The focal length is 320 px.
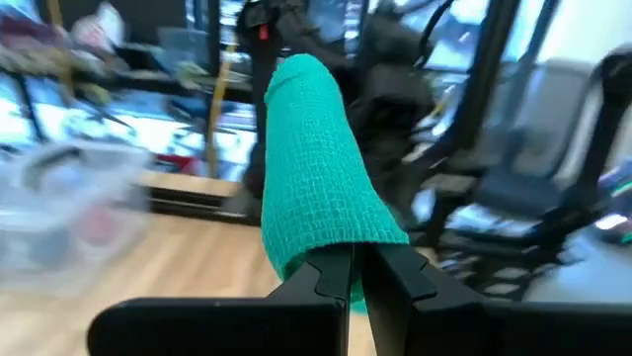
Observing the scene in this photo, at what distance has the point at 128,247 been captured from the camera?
587mm

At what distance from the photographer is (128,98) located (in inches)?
129.35

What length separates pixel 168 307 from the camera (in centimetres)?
3.5

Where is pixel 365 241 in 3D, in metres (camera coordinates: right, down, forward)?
(0.013, 0.016, 0.086)

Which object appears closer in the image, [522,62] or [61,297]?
[61,297]

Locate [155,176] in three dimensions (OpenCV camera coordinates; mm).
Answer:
(-427, -13, 831)

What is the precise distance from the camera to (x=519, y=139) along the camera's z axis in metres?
1.83

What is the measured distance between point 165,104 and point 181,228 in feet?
9.44

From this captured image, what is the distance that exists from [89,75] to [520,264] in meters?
2.40

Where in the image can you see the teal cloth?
[321,188]

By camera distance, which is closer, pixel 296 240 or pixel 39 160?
pixel 296 240

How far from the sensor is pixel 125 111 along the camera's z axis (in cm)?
334.0

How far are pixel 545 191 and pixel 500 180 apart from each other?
0.23 metres

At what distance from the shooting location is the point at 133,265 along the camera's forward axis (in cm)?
55.1

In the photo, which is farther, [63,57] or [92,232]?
[63,57]

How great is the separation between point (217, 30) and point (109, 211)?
71.0 centimetres

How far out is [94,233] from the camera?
512mm

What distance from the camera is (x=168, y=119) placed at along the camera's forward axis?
3232 millimetres
